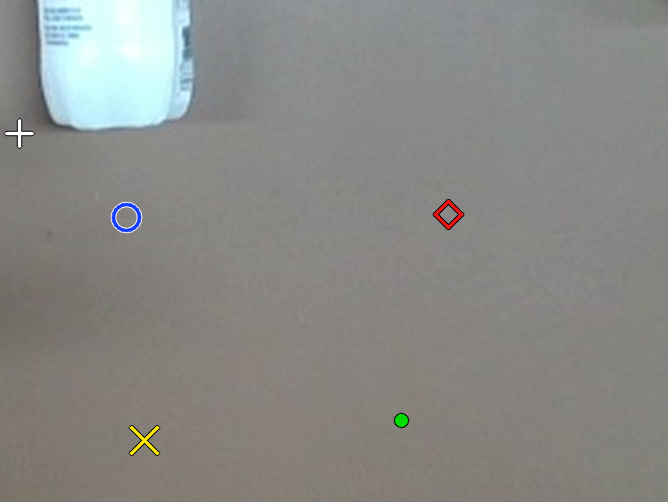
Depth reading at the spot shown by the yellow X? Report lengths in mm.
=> 573 mm
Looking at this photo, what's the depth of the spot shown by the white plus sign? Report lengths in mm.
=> 515 mm
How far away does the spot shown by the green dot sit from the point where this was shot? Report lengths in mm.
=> 600 mm
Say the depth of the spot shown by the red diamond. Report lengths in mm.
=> 573 mm
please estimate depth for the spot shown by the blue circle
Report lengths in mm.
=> 538 mm
